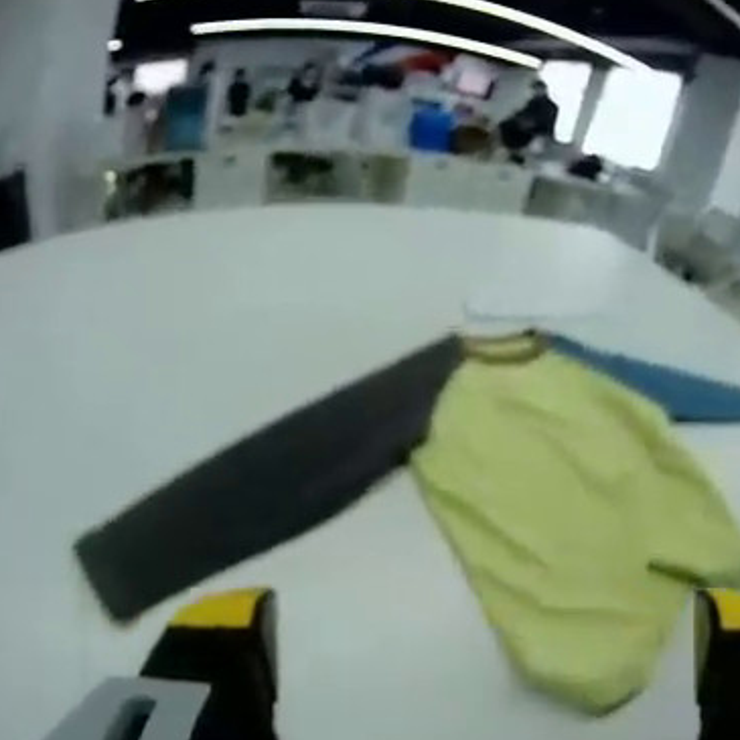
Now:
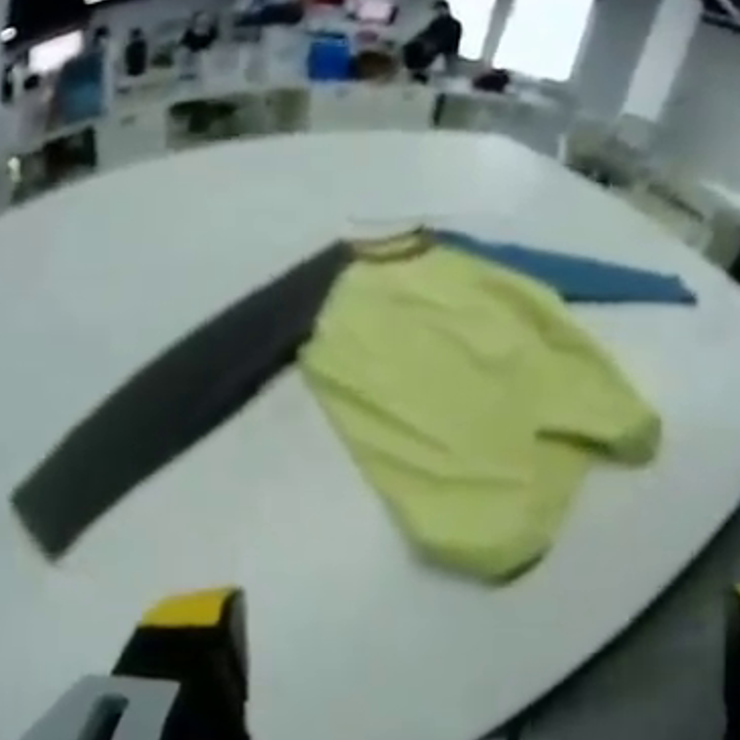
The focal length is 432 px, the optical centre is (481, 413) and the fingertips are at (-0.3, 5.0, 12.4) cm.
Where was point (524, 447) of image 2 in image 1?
[629, 577]
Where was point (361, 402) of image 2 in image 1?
[472, 516]
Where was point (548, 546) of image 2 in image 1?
[645, 682]
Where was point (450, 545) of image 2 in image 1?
[551, 676]
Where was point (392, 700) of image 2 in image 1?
out of view
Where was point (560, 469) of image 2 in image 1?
[661, 602]
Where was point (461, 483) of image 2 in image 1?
[568, 612]
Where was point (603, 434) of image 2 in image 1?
[705, 570]
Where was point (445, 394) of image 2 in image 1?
[556, 516]
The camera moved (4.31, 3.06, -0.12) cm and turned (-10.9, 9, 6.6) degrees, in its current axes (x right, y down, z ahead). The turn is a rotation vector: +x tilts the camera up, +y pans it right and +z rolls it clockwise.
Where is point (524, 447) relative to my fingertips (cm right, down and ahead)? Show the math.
Match in image 1: (629, 577)
Lens distortion: too large to triangulate
Depth by eye ≈ 35.2 cm
Right of the camera = (x - centre x) × depth / focal length = (524 - 481) × 35.2 / 432 = 3.5 cm
Down from the camera = (y - centre y) × depth / focal length = (447 - 413) × 35.2 / 432 = 2.8 cm
Offset = (right, down, depth) - fingertips = (3.5, 2.8, 35.2) - (-0.3, 5.0, 12.4) = (3.8, -2.2, 22.8) cm
Between the fingers? no
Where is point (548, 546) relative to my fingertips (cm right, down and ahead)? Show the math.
Match in image 1: (645, 682)
Lens distortion: too large to triangulate
Depth by eye ≈ 29.9 cm
Right of the camera ≈ 4.8 cm
Down from the camera ≈ 9.6 cm
Offset = (right, down, depth) - fingertips = (4.8, 9.6, 29.9) - (-0.3, 5.0, 12.4) = (5.1, 4.6, 17.5) cm
Between the fingers? no
